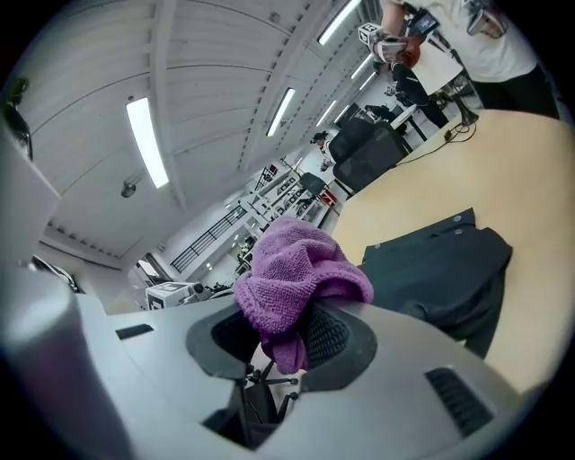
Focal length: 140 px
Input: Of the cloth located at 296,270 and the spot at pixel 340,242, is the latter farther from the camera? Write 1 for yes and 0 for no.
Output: 1
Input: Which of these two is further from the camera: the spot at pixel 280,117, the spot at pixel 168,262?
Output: The spot at pixel 168,262
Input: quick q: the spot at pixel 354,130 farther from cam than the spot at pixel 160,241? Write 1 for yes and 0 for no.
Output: 0
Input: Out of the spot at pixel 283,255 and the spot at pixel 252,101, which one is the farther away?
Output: The spot at pixel 252,101
